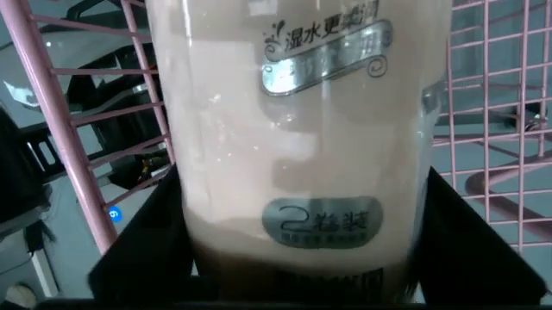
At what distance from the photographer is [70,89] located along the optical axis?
682mm

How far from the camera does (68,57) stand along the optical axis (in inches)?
25.39

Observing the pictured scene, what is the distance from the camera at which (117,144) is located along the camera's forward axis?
0.658 metres

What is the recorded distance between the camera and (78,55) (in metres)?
0.644

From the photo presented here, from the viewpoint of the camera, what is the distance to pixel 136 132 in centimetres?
70.0

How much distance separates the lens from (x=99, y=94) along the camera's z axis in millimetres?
709
